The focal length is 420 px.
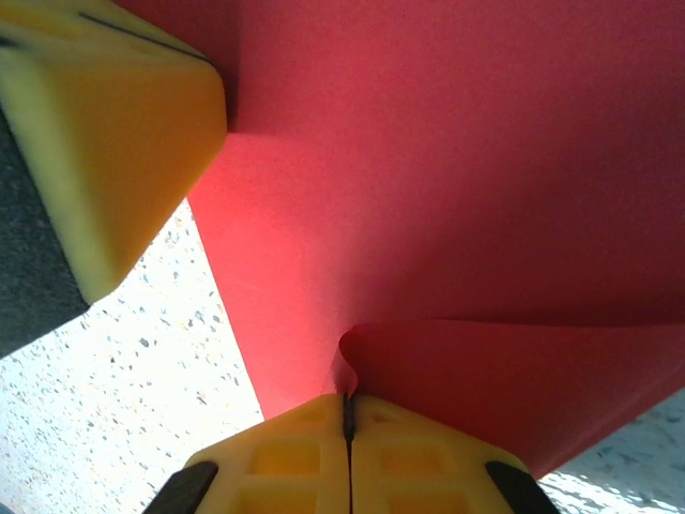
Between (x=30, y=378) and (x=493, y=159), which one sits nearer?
(x=493, y=159)

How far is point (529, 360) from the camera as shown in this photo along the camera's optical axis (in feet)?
0.22

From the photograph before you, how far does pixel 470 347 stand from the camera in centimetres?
7.3

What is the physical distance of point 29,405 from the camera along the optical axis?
0.627 ft

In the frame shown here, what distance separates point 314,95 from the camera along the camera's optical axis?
0.233 ft

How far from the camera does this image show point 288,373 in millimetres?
100

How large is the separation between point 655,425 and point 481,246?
39 mm

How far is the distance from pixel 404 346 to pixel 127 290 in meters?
0.08

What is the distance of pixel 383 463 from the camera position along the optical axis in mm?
66

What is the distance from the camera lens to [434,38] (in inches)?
2.35

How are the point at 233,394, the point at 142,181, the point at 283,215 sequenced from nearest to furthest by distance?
the point at 142,181
the point at 283,215
the point at 233,394

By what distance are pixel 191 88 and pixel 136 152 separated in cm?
1.5

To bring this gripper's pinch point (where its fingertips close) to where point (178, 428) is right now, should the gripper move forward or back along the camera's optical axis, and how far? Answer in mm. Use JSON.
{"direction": "forward", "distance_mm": 42}

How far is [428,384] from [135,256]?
0.182ft

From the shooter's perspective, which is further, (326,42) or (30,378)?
(30,378)

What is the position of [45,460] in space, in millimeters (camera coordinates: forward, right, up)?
(209, -151, -101)

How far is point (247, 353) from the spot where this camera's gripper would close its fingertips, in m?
0.03

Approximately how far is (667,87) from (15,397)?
0.26 metres

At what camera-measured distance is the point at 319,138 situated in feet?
0.24

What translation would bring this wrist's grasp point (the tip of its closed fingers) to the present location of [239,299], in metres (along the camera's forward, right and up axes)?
(0.006, -0.026, 0.026)

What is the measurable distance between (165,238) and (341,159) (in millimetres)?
55

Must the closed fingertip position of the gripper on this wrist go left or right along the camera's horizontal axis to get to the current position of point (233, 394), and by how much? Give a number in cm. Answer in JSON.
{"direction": "left", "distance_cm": 3.1}

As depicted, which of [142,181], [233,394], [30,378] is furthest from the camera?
[30,378]

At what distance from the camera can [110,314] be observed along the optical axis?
128mm

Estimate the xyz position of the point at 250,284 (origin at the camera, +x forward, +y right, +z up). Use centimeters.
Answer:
(9.5, -2.1, -0.5)

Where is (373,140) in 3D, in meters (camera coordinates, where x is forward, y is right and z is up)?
(0.069, 0.005, 0.020)

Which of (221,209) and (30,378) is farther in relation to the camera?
(30,378)
